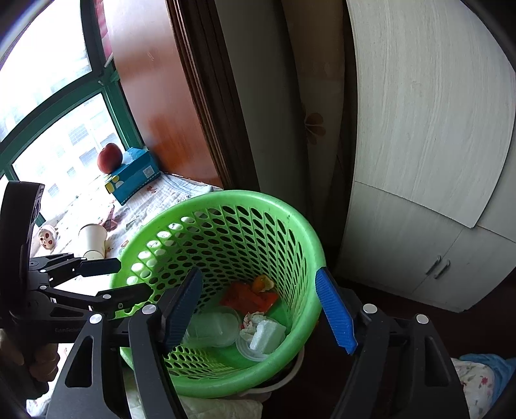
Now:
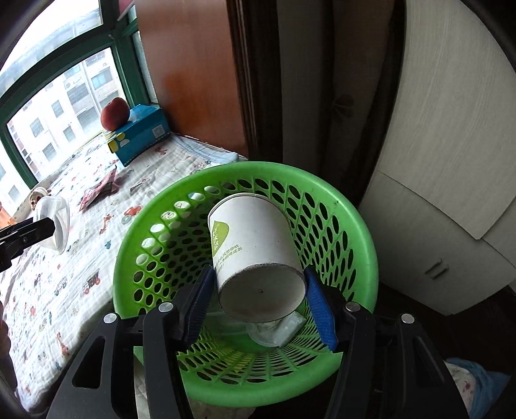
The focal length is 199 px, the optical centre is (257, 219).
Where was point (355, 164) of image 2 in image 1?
[338, 179]
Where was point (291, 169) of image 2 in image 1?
[250, 193]
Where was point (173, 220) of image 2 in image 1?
[158, 248]
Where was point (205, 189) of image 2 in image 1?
[182, 219]
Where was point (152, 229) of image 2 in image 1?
[140, 256]
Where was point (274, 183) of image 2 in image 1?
[238, 208]
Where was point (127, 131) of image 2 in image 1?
[121, 173]
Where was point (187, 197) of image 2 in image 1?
[167, 227]
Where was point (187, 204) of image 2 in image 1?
[169, 233]
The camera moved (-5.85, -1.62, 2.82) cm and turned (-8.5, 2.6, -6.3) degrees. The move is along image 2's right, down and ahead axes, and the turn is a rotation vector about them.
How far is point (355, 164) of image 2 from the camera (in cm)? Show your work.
Match in image 1: (338, 179)
Lens distortion: too large to triangulate
Estimated depth ≈ 56.6 cm
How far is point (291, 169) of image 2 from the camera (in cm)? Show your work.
Match in image 1: (250, 193)
Lens distortion: small
With the camera's turn undone = (250, 193) rotated by (8.5, -2.6, 6.3) degrees = (245, 161)
Shift in x = 245 - 291 = -46 px
Pixels from centre = 245 - 257 = -12 px
Depth = (focal length * move right - pixels from centre * move ahead) / shift = (199 * (-5.85) - (-12) * 2.82) / (-46) = (-1164.15 - (-33.84)) / (-46) = -1130.31 / (-46) = 24.6 cm
